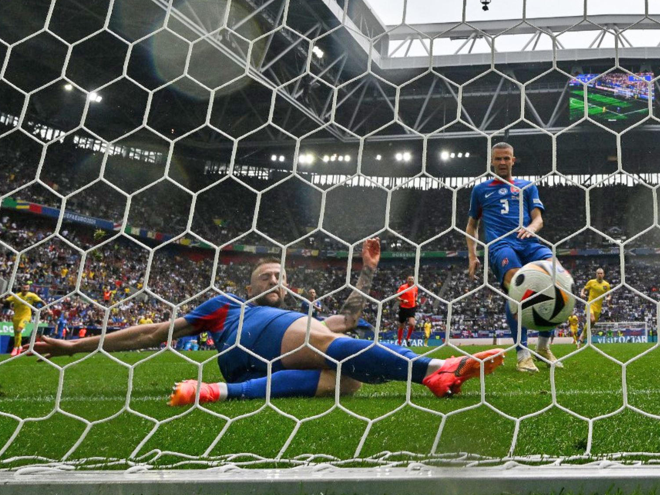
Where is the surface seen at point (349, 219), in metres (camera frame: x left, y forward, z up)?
(-0.55, 15.25, 0.79)

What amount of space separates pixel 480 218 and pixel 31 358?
511cm

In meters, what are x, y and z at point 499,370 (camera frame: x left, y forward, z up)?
(-1.04, 3.29, -0.75)

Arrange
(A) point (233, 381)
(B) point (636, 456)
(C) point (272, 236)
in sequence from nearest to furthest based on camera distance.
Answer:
(B) point (636, 456) < (A) point (233, 381) < (C) point (272, 236)

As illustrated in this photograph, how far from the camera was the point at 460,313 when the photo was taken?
42.2 feet

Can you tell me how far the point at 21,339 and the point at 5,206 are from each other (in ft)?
18.0

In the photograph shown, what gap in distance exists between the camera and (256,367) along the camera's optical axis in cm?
227

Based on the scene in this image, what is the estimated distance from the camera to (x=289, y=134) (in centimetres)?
177

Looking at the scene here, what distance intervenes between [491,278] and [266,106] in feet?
23.7

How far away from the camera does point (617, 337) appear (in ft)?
46.0

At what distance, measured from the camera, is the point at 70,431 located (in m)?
1.57

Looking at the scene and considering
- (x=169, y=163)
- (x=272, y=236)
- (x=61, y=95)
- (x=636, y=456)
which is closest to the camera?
(x=636, y=456)

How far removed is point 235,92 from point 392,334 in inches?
261

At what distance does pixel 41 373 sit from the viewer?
3866 mm

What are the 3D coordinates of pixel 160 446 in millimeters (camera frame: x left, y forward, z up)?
(439, 1394, -516)

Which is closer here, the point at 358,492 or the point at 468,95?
the point at 358,492

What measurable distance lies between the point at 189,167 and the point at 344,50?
5.63m

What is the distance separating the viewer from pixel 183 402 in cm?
198

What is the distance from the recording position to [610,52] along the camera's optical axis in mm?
12838

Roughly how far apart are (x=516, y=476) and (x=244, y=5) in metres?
13.0

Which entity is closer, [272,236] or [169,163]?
[169,163]

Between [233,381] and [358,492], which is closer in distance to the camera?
[358,492]

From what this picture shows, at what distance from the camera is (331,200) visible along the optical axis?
16.5m
